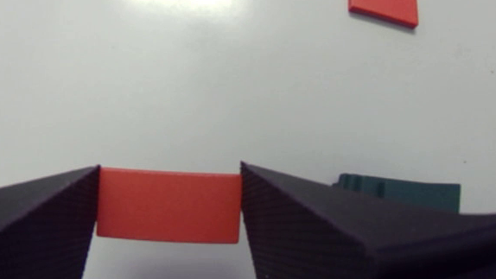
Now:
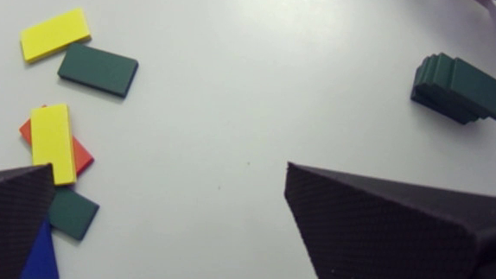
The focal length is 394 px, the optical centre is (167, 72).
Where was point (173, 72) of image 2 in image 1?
hidden
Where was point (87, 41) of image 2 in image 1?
out of view
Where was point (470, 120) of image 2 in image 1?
hidden
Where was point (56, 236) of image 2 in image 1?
out of view
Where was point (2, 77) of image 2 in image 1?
out of view
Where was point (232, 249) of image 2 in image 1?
out of view
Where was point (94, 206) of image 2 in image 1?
out of view
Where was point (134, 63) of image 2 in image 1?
out of view
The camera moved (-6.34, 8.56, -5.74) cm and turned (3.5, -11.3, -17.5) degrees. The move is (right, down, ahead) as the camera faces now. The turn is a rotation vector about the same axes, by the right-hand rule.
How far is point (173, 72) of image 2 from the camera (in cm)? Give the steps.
In image 1: hidden, so can't triangulate
Estimated depth ≈ 21.3 cm
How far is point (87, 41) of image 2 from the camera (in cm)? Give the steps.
In image 1: out of view, so can't triangulate
Estimated depth ≈ 22.5 cm
